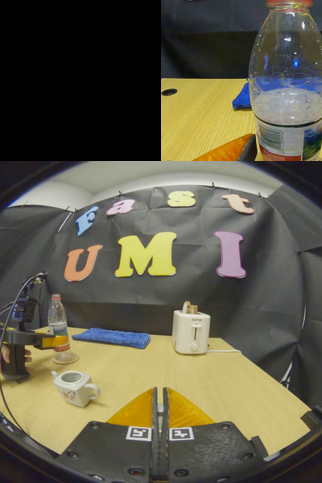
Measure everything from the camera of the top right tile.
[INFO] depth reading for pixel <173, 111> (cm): 33.8
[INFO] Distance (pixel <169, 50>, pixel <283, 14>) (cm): 58.2
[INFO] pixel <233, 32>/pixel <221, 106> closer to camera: pixel <221, 106>
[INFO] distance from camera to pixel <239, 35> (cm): 48.1
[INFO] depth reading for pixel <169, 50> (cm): 56.8
